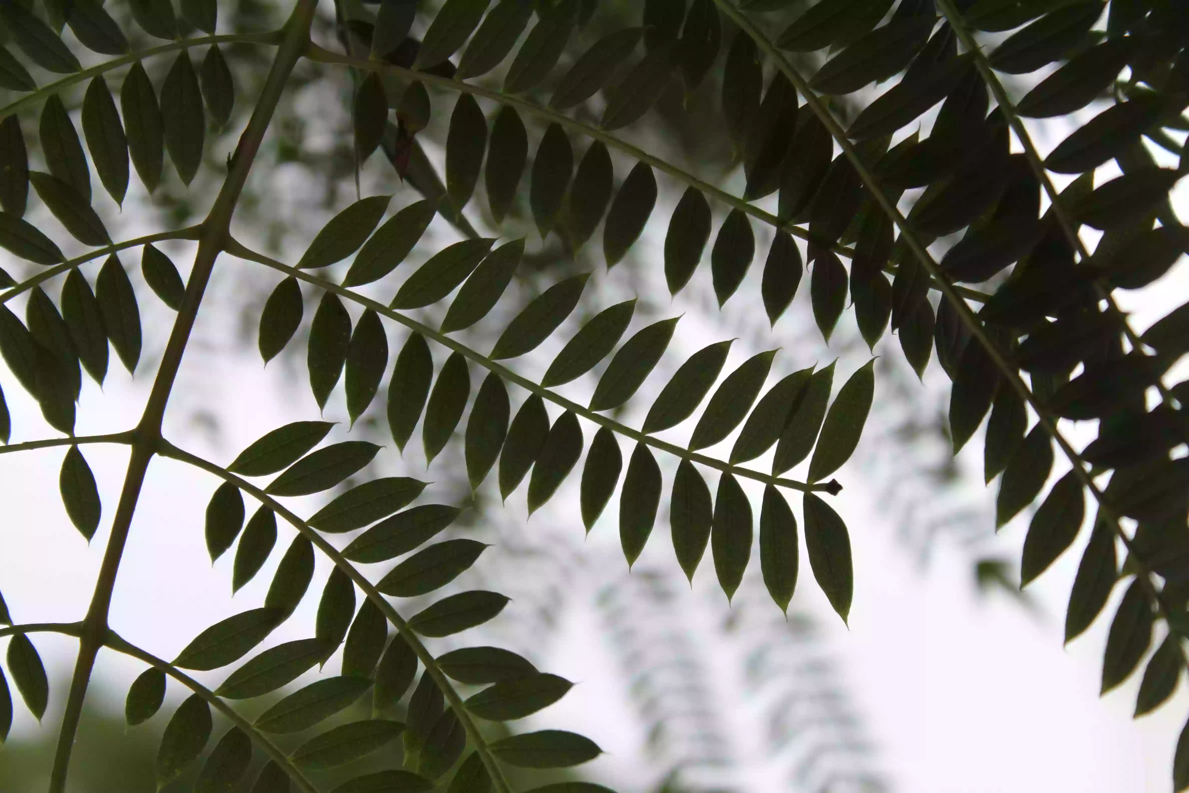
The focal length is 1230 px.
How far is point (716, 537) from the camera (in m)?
0.192
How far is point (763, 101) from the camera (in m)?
0.190
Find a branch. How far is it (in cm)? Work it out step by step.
Pixel: (527, 382)
Opposite edges: (227, 244), (836, 491)
Span in pixels = √((836 − 227)² + (491 − 244)²) = 657 px
Physical span ≈ 10.3 cm
Depth = focal length × physical span ÷ span in pixels = 1230 × 10.3 ÷ 657 = 19.3 cm
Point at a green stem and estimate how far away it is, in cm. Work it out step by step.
Pixel: (595, 135)
Opposite edges: (314, 49), (985, 296)
Span in pixels = √((985 − 314)² + (296 − 49)²) = 715 px
Physical span ≈ 11.1 cm
Depth = focal length × physical span ÷ span in pixels = 1230 × 11.1 ÷ 715 = 19.1 cm
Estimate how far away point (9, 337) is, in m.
0.192
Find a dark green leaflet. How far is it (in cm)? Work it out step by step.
Pixel: (183, 117)
Opposite edges: (180, 52), (187, 183)
Span in pixels = √((187 − 180)² + (183 − 52)²) = 131 px
Physical span ≈ 2.2 cm
Depth = focal length × physical span ÷ span in pixels = 1230 × 2.2 ÷ 131 = 20.7 cm
